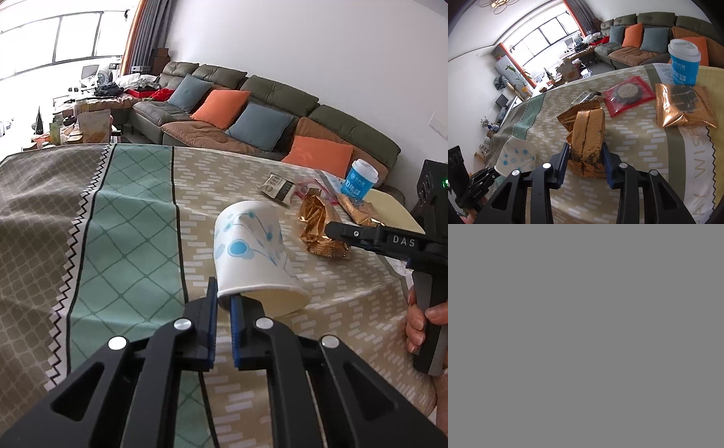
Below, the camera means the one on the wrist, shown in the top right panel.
Checking: how far is the gold wrapper located at x=587, y=134 from my camera right now?
A) 4.8 cm
B) 7.5 cm
C) 11.7 cm
D) 3.0 cm
Answer:
C
Please compute the straight-line distance between the gold wrapper located at x=587, y=134 and point x=573, y=95.
A) 30.6 cm
B) 14.2 cm
Answer:
B
Give the depth of point x=626, y=64 relative to the camera.
A) 374.9 cm
B) 192.1 cm
C) 731.9 cm
D) 98.4 cm
Answer:
D
Which of point x=573, y=95 and point x=601, y=168 is at the front, depth-wise?
A) point x=601, y=168
B) point x=573, y=95
Answer:
A
